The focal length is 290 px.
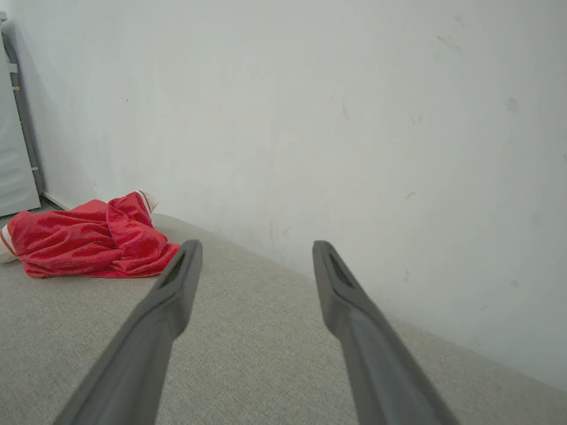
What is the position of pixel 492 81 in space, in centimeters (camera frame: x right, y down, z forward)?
(23.9, -15.0, 34.7)

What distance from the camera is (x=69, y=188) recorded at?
1259 millimetres

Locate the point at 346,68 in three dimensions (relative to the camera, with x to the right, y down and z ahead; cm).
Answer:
(9.2, -21.3, 43.6)

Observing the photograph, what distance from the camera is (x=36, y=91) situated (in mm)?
1179

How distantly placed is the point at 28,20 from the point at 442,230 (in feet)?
5.19

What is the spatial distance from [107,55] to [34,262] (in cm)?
70.4

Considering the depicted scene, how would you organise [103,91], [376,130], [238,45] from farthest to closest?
[103,91] > [238,45] > [376,130]

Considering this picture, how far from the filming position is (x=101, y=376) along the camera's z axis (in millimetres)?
57

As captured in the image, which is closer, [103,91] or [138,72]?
[138,72]

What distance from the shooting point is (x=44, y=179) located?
4.784ft

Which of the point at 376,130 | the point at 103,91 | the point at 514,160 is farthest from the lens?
the point at 103,91

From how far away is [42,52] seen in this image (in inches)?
40.42

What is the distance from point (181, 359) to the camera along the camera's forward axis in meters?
0.26

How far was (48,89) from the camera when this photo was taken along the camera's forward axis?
1090 millimetres

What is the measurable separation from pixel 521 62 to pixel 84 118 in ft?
3.86

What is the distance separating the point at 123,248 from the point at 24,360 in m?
0.17

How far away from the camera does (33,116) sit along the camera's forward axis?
129.0 centimetres

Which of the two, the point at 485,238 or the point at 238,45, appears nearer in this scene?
the point at 485,238

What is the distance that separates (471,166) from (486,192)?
0.125 ft

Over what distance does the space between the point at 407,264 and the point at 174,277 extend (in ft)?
1.45

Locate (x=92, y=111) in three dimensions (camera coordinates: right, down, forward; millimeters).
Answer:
(-645, -341, 923)

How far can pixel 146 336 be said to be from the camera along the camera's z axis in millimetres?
70
